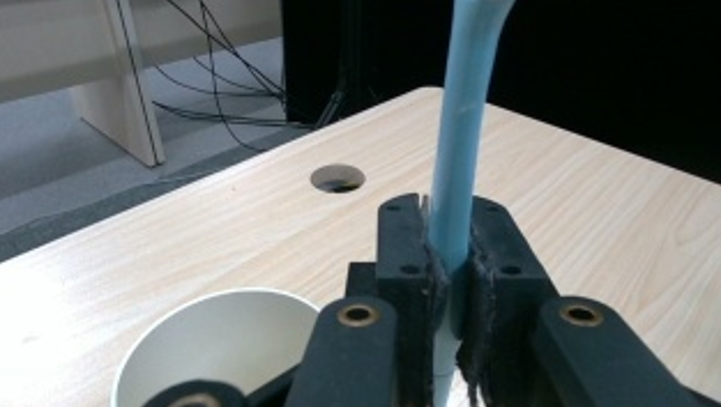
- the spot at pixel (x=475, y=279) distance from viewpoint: 3.3 inches
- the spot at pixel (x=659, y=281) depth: 13.6 inches
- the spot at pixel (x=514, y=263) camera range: 3.2 inches
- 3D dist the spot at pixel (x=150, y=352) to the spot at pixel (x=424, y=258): 5.5 inches
